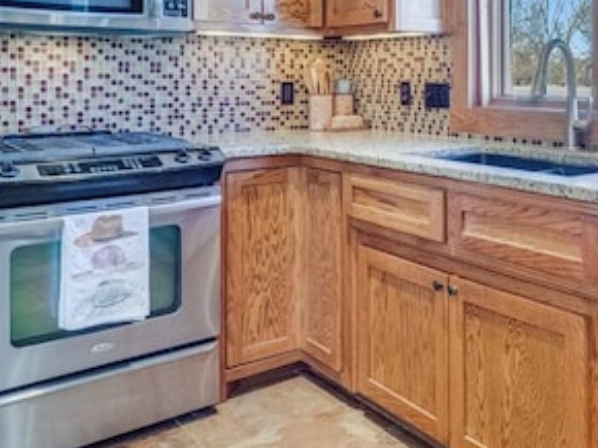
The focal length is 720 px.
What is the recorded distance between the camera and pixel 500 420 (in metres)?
1.98

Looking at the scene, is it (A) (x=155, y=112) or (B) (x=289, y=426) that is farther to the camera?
(A) (x=155, y=112)

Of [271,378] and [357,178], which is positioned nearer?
[357,178]

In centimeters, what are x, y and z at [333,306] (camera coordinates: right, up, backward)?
(14, -30, -272)

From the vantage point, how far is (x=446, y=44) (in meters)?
2.88

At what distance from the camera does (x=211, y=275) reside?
2.65m

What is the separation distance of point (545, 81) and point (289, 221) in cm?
110

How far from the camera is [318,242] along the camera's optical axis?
2773 millimetres

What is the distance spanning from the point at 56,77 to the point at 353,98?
1.29 meters

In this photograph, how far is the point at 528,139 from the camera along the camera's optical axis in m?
2.54

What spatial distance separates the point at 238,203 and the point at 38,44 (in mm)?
978

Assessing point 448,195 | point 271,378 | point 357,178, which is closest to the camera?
point 448,195

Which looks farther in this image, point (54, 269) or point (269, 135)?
point (269, 135)

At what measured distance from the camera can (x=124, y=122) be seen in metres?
3.08

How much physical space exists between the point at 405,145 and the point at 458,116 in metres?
0.33

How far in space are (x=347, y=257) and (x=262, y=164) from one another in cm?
48

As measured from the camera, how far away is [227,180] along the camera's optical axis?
2.69m

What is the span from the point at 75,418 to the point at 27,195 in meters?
0.71

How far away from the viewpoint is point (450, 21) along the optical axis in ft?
9.23

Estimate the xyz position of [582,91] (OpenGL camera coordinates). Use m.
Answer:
(1.01, 0.47, -2.42)

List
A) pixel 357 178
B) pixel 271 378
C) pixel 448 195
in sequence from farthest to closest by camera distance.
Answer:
pixel 271 378, pixel 357 178, pixel 448 195

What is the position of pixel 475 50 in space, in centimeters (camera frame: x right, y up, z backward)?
(71, 69, -277)

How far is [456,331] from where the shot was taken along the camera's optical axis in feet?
6.86
